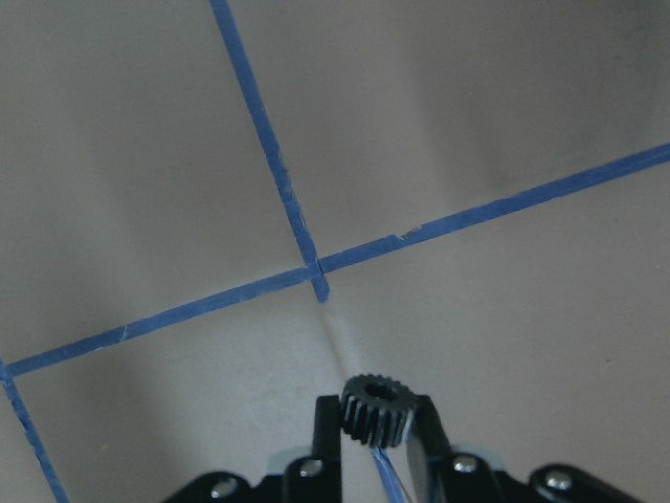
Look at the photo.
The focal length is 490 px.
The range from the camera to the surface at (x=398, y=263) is 300 mm.
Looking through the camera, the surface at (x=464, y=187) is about 288 mm away.
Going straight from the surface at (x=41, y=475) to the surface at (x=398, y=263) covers 307 mm.
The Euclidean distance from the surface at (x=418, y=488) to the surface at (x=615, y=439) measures 262 mm.
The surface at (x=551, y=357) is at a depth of 299 mm.
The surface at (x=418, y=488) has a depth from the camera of 105 mm.
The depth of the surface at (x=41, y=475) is 358 mm.
